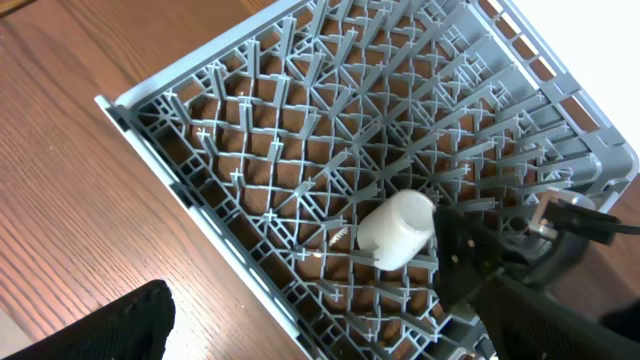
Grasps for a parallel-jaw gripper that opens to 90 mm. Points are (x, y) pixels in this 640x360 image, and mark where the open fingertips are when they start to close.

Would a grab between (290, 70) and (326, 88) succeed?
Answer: No

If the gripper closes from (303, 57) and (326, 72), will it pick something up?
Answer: Yes

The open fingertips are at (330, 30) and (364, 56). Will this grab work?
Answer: Yes

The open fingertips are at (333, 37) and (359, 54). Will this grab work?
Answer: Yes

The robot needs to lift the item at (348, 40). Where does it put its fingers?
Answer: [[335, 39], [356, 53]]

